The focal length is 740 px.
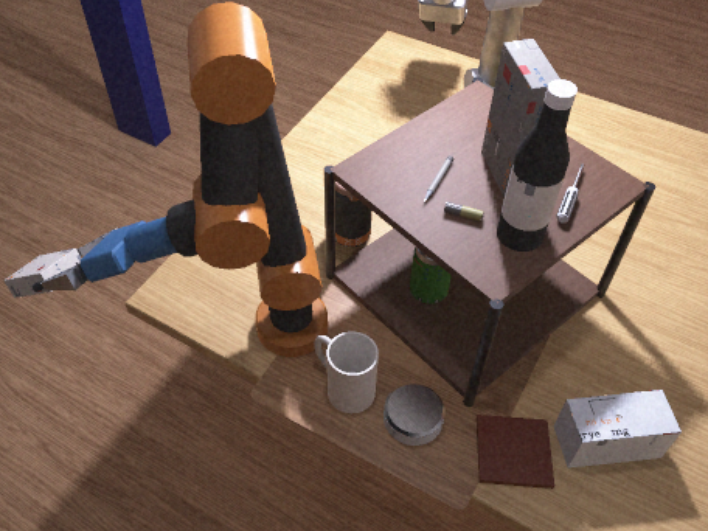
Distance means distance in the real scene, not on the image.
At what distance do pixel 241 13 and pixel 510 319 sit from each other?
0.64 m

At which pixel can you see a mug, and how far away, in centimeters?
(350, 359), 109.1 centimeters

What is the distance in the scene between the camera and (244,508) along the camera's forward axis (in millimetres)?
1628

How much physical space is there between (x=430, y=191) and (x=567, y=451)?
1.313ft

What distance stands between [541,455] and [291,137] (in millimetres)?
769

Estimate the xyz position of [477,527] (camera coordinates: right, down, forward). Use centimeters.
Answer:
(26.7, 56.8, 161.9)

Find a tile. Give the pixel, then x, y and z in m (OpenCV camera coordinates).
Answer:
(514, 452), at (0.221, 0.259, 1.036)

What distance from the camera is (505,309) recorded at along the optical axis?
118.5 centimetres

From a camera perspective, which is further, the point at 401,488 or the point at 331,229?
the point at 401,488

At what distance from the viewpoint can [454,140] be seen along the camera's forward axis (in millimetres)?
1093

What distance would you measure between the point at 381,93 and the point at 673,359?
2.512 feet

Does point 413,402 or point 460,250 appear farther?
point 413,402

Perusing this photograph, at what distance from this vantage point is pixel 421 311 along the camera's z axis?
1.18 m

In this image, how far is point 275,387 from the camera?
1.10 metres

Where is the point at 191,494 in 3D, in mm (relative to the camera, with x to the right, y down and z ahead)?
(-367, 519, 1645)

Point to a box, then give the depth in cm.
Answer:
(41, 272), 92.4 cm

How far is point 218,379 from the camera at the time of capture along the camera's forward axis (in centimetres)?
183.4

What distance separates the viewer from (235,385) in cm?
182.5

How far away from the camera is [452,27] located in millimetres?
1479

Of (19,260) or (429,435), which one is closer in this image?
(429,435)
